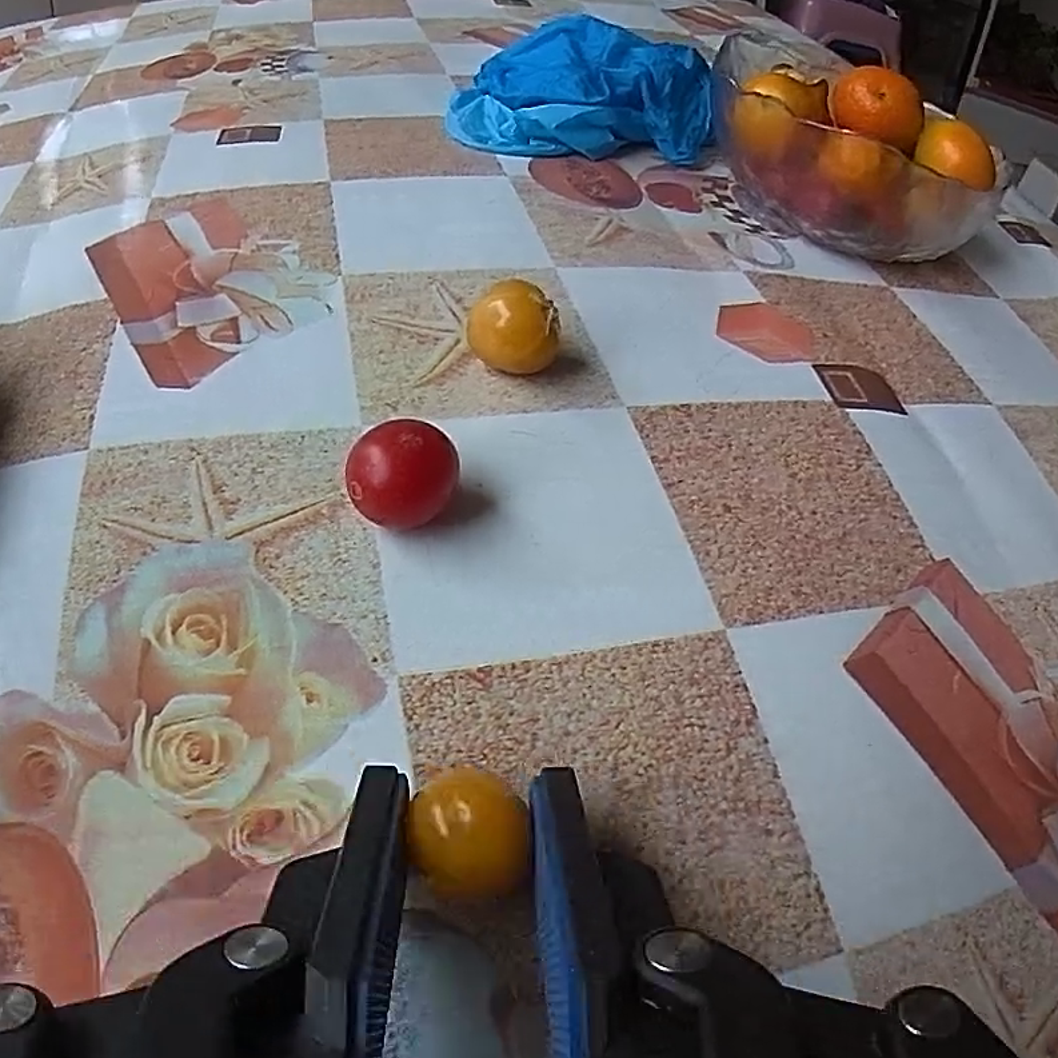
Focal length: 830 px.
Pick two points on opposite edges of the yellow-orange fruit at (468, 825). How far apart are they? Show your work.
Actual size ≈ 2.0 cm
Endpoints: (468, 766), (468, 901)
Size in the image = 901 − 766 = 135 px
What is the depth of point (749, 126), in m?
0.249
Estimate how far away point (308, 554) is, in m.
0.163
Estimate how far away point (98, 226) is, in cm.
24.2
